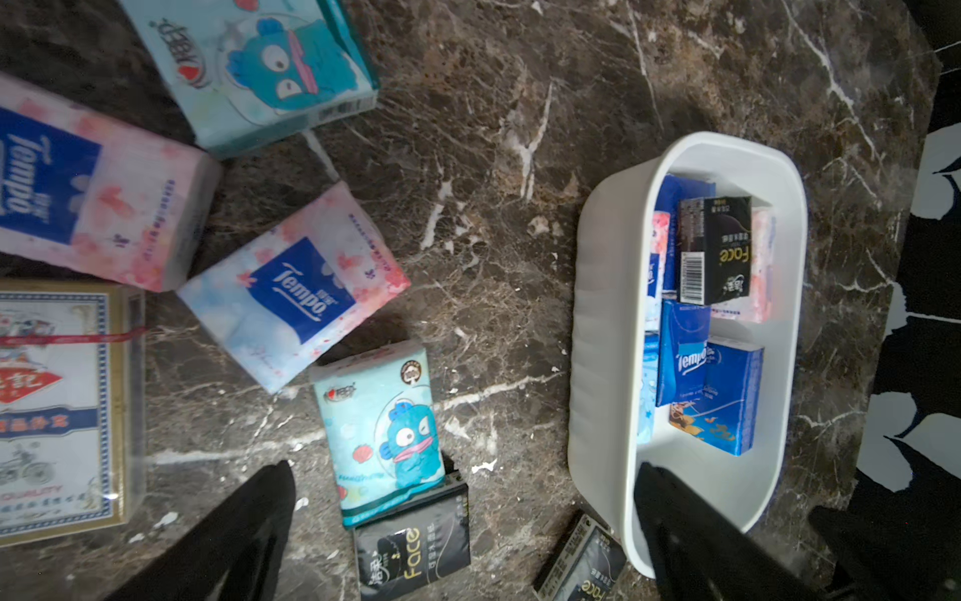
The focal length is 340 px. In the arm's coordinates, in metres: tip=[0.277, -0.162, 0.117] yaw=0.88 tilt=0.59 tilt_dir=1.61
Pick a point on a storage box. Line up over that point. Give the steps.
Storage box: pixel (71, 386)
Where the gripper would land: (403, 393)
Offset right in the picture ≈ -0.116 m
Offset up in the picture ≈ 0.018 m
Picture right, in the arm's axes = (cos(yaw), sin(yaw)) = (cos(0.88), sin(0.88)) = (0.637, 0.771)
Picture up, in the arm's axes = (-sin(yaw), cos(yaw)) = (-0.771, 0.637)
Move = offset right × picture right + offset up × picture up = -0.116 × (0.637, 0.771) + 0.018 × (-0.771, 0.637) = (-0.088, -0.078) m
New position = tip + move = (0.277, -0.162) + (-0.088, -0.078) = (0.189, -0.240) m
Length of the move = √((-0.088)² + (-0.078)²) = 0.118 m
Already lined up (within 0.02 m)? 0.118 ≥ 0.02, so no
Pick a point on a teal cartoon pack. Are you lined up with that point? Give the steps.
Teal cartoon pack: pixel (372, 389)
Where the gripper would land: (403, 393)
Offset right in the picture ≈ -0.014 m
Offset up in the picture ≈ 0.005 m
Picture right, in the arm's axes = (cos(yaw), sin(yaw)) = (cos(0.88), sin(0.88)) = (0.637, 0.771)
Picture up, in the arm's axes = (-sin(yaw), cos(yaw)) = (-0.771, 0.637)
Move = offset right × picture right + offset up × picture up = -0.014 × (0.637, 0.771) + 0.005 × (-0.771, 0.637) = (-0.013, -0.008) m
New position = tip + move = (0.277, -0.162) + (-0.013, -0.008) = (0.264, -0.170) m
Length of the move = √((-0.013)² + (-0.008)²) = 0.015 m
Lined up (within 0.02 m)? 0.015 < 0.02, so yes
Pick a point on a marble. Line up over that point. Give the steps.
Marble: pixel (535, 94)
Where the gripper would land: (403, 393)
Offset right in the picture ≈ 0.093 m
Offset up in the picture ≈ 0.155 m
Picture right, in the arm's axes = (cos(yaw), sin(yaw)) = (cos(0.88), sin(0.88)) = (0.637, 0.771)
Picture up, in the arm's axes = (-sin(yaw), cos(yaw)) = (-0.771, 0.637)
Move = offset right × picture right + offset up × picture up = 0.093 × (0.637, 0.771) + 0.155 × (-0.771, 0.637) = (-0.060, 0.170) m
New position = tip + move = (0.277, -0.162) + (-0.060, 0.170) = (0.217, 0.008) m
Length of the move = √((-0.060)² + 0.170²) = 0.180 m
Already lined up (within 0.02 m)? 0.180 ≥ 0.02, so no
